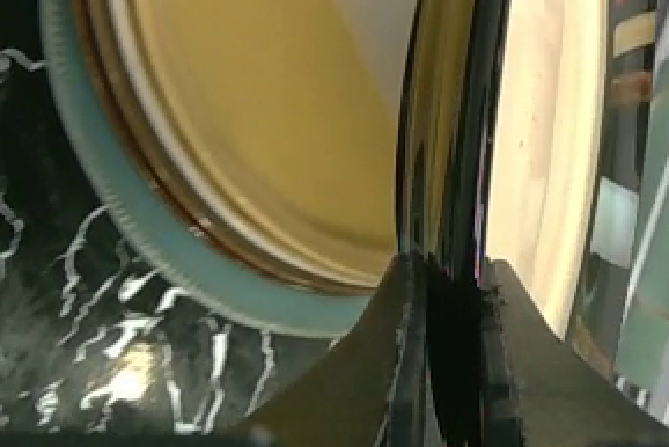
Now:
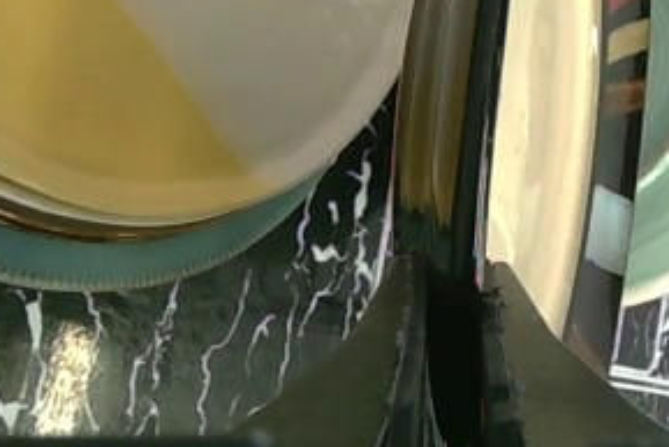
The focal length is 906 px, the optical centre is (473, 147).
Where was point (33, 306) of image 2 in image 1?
[221, 337]
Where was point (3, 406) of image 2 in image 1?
[180, 426]
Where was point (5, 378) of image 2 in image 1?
[187, 400]
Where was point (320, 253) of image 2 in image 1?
hidden
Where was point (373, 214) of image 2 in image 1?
hidden
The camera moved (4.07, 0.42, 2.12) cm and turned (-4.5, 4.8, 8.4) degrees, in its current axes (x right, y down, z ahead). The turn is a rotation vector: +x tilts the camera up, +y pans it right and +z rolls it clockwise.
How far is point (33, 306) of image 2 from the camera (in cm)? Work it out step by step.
Match in image 1: (221, 337)
Lens distortion: small
With the camera's turn undone = (221, 337) rotated by (4.5, -4.8, -8.4) degrees = (168, 308)
Parallax in x = 168 - 33 = 135 px
Pixels from centre = 168 - 473 = -305 px
Depth = (focal length * move right - pixels from centre * move ahead) / parallax = (906 * 4.07 - (-305) * 2.12) / 135 = (3687.42 - (-646.6)) / 135 = 4334.02 / 135 = 32.1 cm
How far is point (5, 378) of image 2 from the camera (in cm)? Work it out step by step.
Match in image 1: (187, 400)
Lens distortion: small
With the camera's turn undone = (187, 400) rotated by (4.5, -4.8, -8.4) degrees = (144, 376)
Parallax in x = 144 - 5 = 139 px
Pixels from centre = 144 - 473 = -329 px
Depth = (focal length * move right - pixels from centre * move ahead) / parallax = (906 * 4.07 - (-329) * 2.12) / 139 = (3687.42 - (-697.48)) / 139 = 4384.9 / 139 = 31.5 cm
